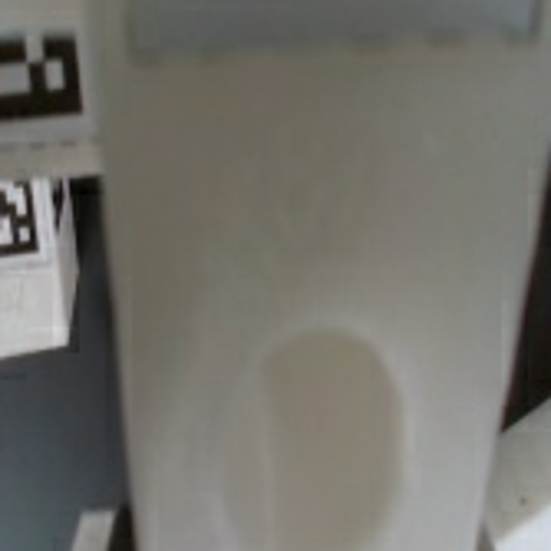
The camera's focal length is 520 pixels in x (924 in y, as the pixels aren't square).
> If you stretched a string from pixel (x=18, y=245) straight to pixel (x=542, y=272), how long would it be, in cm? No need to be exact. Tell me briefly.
It's about 20 centimeters.
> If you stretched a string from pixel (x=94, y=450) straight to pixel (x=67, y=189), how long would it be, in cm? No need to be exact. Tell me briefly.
It's about 7 centimeters.
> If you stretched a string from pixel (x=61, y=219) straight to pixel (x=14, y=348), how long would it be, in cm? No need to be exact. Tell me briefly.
It's about 3 centimeters.
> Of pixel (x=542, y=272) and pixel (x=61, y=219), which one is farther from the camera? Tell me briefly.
Pixel (x=542, y=272) is farther.
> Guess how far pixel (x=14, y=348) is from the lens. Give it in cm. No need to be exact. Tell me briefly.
About 17 centimeters.
